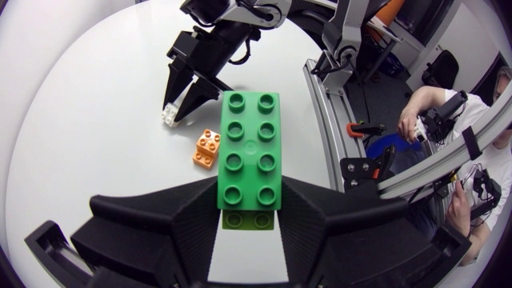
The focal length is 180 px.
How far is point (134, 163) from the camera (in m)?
0.262
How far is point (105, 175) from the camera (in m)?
0.237
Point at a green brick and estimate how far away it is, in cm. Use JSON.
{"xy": [250, 151], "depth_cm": 9.2}
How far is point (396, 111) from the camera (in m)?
1.584
